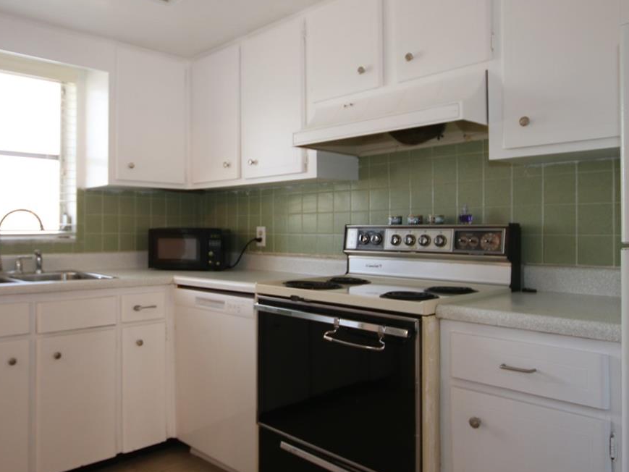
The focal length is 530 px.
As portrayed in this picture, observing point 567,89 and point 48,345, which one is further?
point 48,345

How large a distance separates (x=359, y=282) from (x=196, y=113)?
148cm

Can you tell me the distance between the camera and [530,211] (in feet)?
7.04

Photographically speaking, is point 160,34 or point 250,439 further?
point 160,34

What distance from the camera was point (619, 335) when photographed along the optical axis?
1402 millimetres

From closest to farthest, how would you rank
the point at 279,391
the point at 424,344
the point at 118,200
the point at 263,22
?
the point at 424,344 < the point at 279,391 < the point at 263,22 < the point at 118,200

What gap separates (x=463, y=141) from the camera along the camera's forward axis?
231 centimetres

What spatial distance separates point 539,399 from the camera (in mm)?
1529

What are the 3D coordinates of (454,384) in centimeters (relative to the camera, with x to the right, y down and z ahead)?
(40, 44, 167)

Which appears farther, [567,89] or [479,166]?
[479,166]

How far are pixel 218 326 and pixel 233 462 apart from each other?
1.96ft

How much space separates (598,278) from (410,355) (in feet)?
2.57

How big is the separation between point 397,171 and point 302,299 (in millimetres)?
857

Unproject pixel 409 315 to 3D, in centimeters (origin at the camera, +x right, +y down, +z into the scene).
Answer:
(28, 24, 168)

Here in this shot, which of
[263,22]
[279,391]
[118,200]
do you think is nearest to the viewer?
[279,391]

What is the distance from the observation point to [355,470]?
1845 millimetres

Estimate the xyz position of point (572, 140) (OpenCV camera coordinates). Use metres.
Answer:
(0.79, -0.30, 1.77)

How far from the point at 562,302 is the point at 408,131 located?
887mm

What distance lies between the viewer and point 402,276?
241 centimetres

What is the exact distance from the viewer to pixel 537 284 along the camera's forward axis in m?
2.12

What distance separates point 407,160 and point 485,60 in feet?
2.08

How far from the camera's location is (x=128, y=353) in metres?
2.48

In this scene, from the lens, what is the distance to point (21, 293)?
2110 mm
